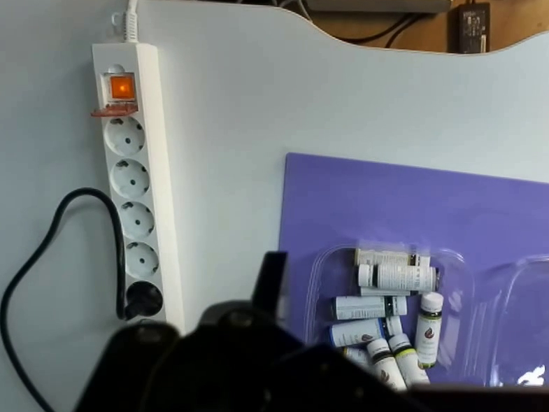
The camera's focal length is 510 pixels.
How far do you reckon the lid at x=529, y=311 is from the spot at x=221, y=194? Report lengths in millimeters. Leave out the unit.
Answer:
343
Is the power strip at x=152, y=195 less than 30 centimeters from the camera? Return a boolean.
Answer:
False
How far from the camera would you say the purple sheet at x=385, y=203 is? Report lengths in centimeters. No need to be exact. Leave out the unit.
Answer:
51
